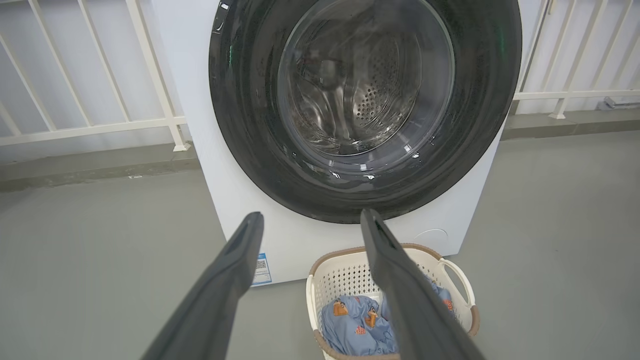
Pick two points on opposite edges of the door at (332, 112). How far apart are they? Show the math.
Actual span ≈ 47.2 cm
Edge pixels: (215, 112), (507, 112)
Span in the image = 507 − 215 = 292 px
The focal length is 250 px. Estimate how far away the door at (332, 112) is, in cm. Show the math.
Distance from the camera = focal length × actual span ÷ span in the image = 250 × 47.2 ÷ 292 = 40.4 cm
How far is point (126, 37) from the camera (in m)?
1.001
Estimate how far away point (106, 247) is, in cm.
76.8
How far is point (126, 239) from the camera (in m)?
0.795
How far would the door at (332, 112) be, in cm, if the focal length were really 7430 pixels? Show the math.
Distance from the camera = focal length × actual span ÷ span in the image = 7430 × 47.2 ÷ 292 = 1201.0 cm
